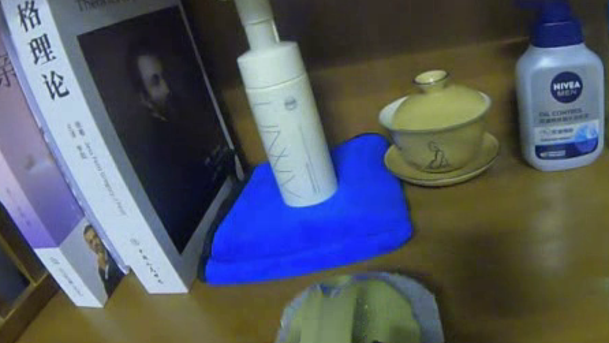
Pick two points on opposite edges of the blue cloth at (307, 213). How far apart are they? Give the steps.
Actual span ≈ 12.8 cm
Edge pixels: (213, 242), (400, 186)
Span in pixels = √((400 - 213)² + (242 - 186)²) = 195 px
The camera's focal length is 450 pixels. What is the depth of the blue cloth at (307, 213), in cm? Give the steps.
Distance = focal length × actual span / span in pixels = 450 × 12.8 / 195 = 29.5 cm
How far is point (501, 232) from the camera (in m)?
0.258
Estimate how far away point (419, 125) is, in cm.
29.0
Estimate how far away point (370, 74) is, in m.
0.368
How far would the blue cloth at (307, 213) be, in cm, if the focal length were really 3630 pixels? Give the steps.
Distance = focal length × actual span / span in pixels = 3630 × 12.8 / 195 = 238.3 cm
